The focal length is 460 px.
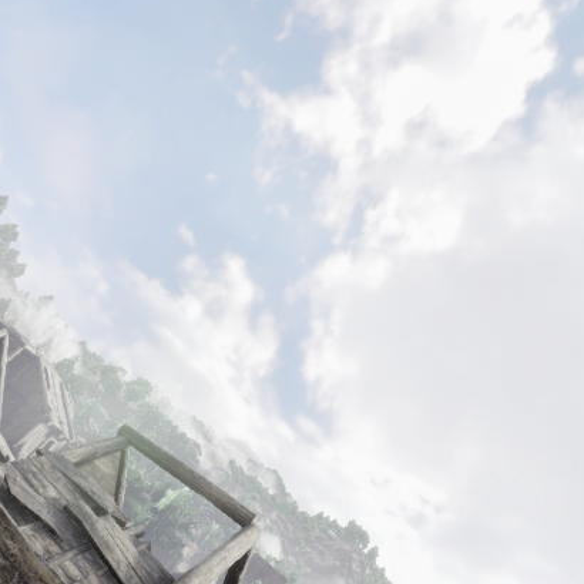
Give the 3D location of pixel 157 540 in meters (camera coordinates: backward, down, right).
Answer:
(-42.59, 22.62, -12.57)

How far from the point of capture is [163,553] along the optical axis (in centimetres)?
4792

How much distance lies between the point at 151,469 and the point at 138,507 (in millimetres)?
26759

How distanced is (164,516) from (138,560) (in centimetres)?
3865

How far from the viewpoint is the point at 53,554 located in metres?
8.49

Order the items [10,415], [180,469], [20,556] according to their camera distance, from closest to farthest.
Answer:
1. [20,556]
2. [180,469]
3. [10,415]

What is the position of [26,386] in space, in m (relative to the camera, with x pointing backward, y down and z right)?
(-36.73, 7.65, -21.87)

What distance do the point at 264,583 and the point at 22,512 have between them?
45495 millimetres

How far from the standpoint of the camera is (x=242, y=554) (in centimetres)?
1141

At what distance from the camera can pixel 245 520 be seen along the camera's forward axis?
40.2 feet

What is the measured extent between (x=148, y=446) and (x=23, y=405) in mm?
28148

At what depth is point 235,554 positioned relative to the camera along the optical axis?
35.8 feet

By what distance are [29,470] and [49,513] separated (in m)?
1.50

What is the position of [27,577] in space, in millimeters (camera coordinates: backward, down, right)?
(-7970, 4909, -4608)

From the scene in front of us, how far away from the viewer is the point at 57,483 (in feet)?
33.8

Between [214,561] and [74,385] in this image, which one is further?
[74,385]

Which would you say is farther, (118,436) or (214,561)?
(118,436)

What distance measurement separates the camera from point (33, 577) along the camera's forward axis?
26.2 feet

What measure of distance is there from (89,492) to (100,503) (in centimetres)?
41

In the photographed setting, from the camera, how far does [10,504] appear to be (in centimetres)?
900

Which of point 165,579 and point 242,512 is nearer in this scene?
point 165,579

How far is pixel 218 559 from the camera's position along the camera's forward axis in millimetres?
10334

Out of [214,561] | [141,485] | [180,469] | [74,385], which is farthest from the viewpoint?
[74,385]
